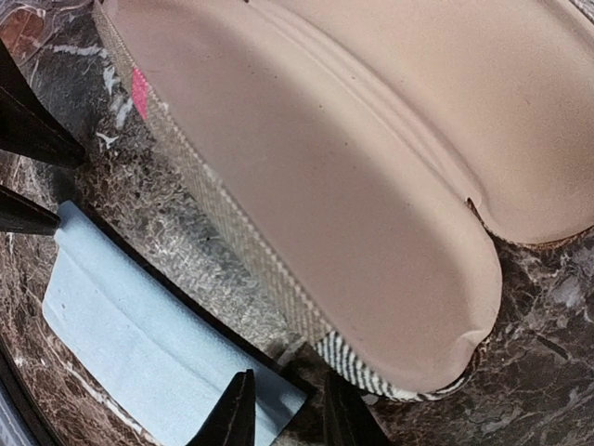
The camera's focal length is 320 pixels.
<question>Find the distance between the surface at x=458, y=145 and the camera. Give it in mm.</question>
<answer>Roughly 80mm</answer>
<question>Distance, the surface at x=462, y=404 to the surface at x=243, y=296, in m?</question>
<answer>Roughly 0.084m</answer>
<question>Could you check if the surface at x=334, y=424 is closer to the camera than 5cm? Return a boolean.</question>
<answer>False</answer>
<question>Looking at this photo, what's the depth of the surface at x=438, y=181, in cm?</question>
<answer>Roughly 8.2cm</answer>
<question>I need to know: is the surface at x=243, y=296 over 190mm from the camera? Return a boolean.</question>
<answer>False</answer>
